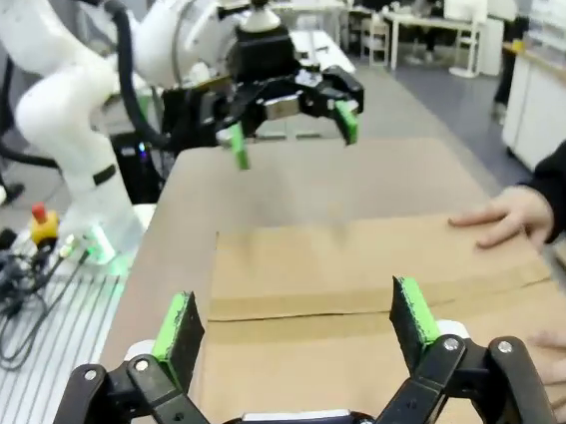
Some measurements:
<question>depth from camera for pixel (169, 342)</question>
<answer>About 0.106 metres from the camera.</answer>
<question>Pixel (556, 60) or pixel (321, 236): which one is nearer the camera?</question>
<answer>Pixel (321, 236) is in front.</answer>
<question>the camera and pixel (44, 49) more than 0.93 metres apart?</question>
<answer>no</answer>
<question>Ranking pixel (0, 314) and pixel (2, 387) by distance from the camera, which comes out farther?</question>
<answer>The more distant is pixel (0, 314).</answer>
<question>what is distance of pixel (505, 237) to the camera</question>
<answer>0.375 metres from the camera.</answer>
